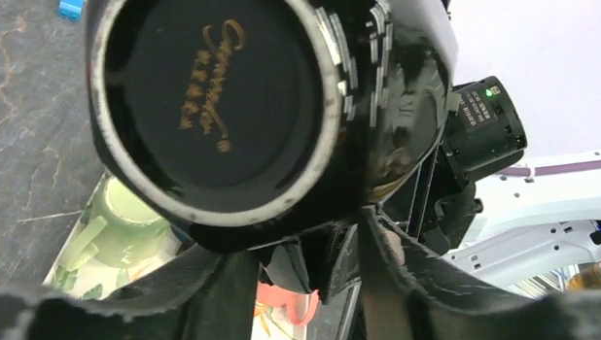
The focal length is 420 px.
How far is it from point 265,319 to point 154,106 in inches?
19.93

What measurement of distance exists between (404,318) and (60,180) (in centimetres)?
55.2

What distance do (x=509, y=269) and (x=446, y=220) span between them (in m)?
0.189

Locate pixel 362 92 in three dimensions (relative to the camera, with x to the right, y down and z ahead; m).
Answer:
(0.011, -0.014, 0.075)

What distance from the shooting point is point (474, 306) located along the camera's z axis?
2.41 inches

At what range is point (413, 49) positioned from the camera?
0.259 feet

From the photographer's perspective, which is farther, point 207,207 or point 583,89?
point 583,89

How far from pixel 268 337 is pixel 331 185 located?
50.1 centimetres

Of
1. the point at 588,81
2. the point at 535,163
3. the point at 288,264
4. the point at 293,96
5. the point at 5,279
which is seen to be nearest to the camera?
the point at 293,96

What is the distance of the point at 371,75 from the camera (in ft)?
0.244

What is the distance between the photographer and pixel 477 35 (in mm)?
632

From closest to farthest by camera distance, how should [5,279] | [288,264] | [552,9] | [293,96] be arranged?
[293,96] < [288,264] < [5,279] < [552,9]

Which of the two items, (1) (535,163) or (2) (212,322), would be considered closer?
(2) (212,322)

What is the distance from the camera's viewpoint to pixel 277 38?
2.91 inches

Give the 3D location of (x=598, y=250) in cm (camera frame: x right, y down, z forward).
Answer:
(30.2, 8.1, 41.5)

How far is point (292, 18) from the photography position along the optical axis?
0.233ft

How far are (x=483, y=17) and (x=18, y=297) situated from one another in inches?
27.36

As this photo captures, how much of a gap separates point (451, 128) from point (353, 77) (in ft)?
0.707

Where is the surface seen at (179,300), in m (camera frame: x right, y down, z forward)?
(-0.019, 0.021, 0.069)

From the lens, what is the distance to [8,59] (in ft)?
1.969

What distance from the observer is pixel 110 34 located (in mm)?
77

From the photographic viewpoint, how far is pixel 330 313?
0.609 metres

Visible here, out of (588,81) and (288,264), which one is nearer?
(288,264)
